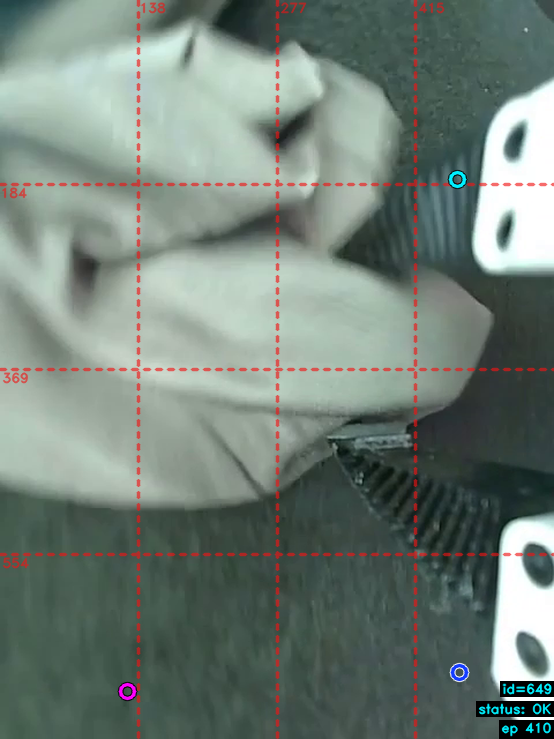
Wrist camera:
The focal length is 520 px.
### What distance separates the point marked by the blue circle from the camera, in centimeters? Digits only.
16.2

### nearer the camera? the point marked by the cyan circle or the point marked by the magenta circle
point marked by the cyan circle

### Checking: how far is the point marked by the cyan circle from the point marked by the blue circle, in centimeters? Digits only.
14.6

